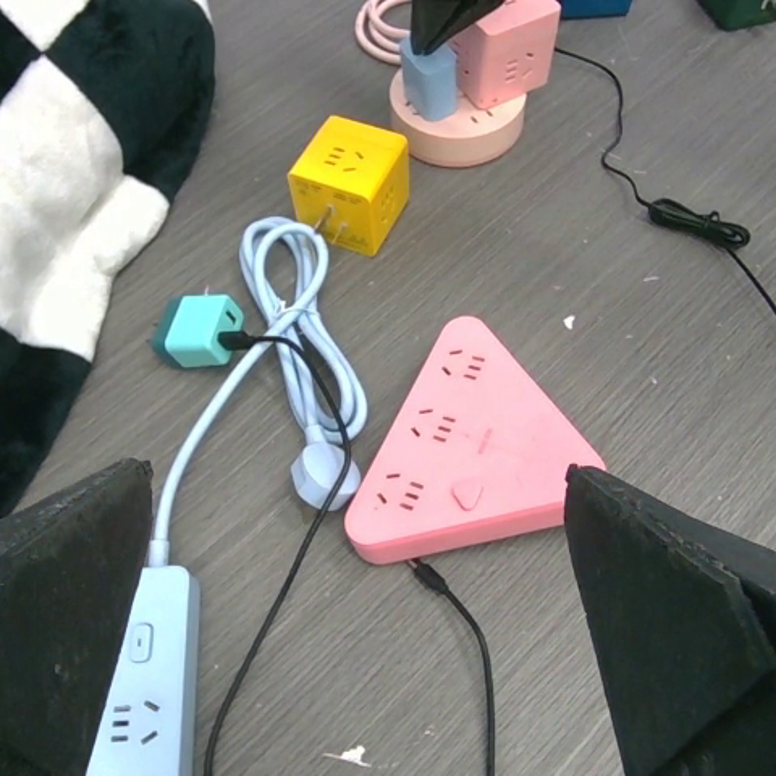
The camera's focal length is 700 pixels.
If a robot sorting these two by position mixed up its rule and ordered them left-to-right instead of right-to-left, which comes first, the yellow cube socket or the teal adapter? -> the teal adapter
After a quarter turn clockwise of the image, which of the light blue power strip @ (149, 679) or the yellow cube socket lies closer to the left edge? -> the light blue power strip
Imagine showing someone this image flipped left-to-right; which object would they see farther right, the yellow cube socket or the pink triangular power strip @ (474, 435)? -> the yellow cube socket
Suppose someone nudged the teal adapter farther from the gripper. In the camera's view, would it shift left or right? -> left
